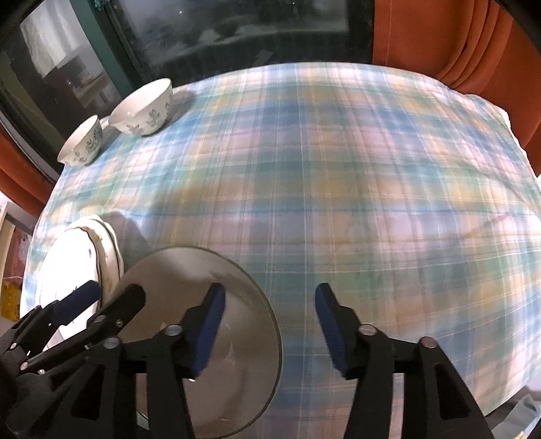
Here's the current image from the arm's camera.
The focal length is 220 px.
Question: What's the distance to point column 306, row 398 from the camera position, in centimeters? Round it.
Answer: 13 cm

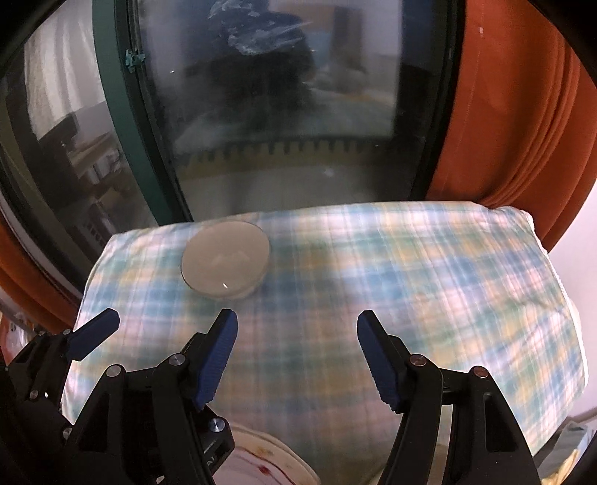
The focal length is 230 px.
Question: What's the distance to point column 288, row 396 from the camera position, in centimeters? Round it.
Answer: 24 cm

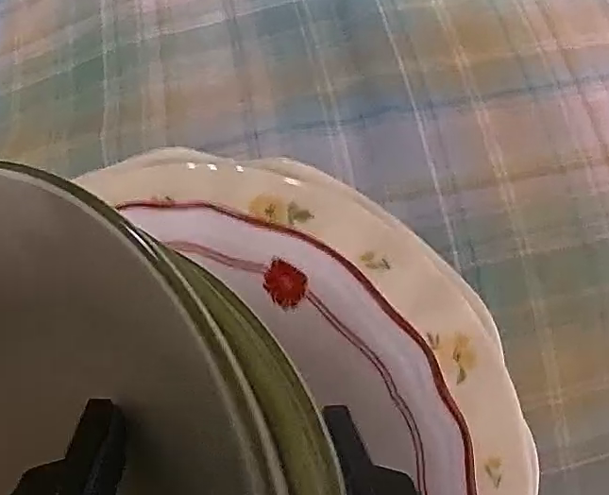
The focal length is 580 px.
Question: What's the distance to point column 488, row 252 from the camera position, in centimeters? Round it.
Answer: 19 cm

